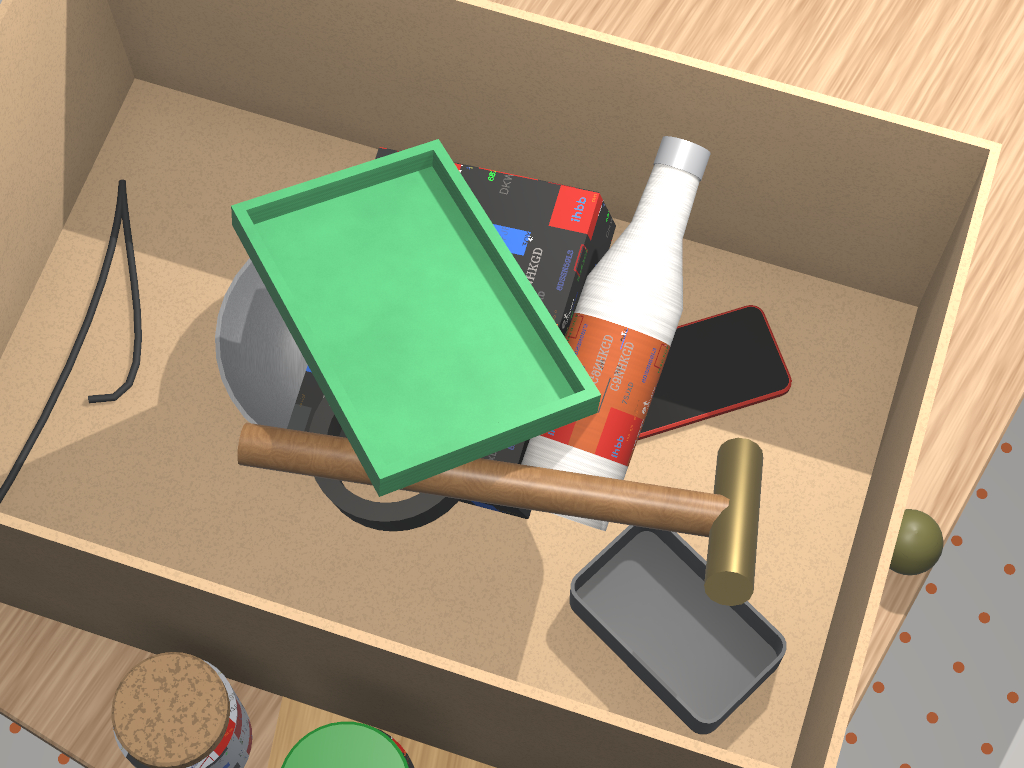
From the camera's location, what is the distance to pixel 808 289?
1.30 m

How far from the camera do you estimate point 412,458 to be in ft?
3.35

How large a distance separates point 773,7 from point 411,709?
613mm

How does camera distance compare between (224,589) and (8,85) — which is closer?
(224,589)

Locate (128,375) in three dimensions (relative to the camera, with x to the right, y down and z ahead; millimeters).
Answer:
(-261, -6, 1273)

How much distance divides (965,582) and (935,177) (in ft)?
2.62

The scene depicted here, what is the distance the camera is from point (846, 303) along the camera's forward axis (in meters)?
1.30

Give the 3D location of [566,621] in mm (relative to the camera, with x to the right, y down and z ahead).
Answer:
(35, 154, 1210)

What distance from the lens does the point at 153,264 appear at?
131.1 centimetres

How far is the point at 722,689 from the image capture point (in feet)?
3.90

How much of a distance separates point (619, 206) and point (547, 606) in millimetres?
288

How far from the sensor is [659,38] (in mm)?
1385

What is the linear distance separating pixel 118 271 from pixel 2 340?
0.09 metres

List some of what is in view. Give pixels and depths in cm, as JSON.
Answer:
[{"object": "bottle", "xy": [628, 323], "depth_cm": 107.3}, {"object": "jar", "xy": [180, 715], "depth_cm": 109.4}]

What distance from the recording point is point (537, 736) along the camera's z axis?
1051mm

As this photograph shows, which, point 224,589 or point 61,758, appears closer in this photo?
point 224,589

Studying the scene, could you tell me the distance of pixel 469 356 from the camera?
3.553 feet

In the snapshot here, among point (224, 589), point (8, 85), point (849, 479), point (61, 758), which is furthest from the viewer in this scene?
point (61, 758)
